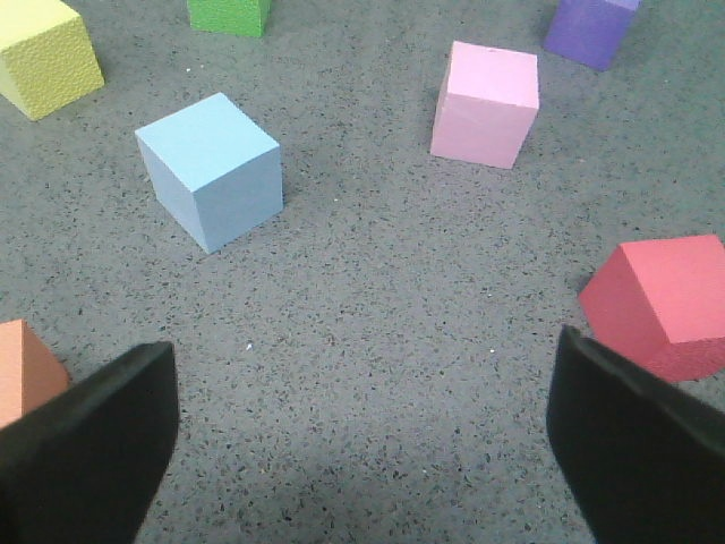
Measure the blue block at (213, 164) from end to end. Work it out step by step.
Physical size ≈ 8.4 cm
Edge pixels: (188, 107), (245, 233)
Apparent size = √((245 − 188)² + (233 − 107)²) = 138 px
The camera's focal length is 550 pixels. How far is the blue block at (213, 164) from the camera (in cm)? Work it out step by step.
Depth = focal length × physical size / apparent size = 550 × 8.4 / 138 = 33.5 cm
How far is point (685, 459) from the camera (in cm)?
6.9
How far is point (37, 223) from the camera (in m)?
0.35
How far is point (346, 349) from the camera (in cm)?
32.1
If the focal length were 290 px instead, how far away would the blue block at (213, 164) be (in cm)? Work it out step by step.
Depth = focal length × physical size / apparent size = 290 × 8.4 / 138 = 17.7 cm
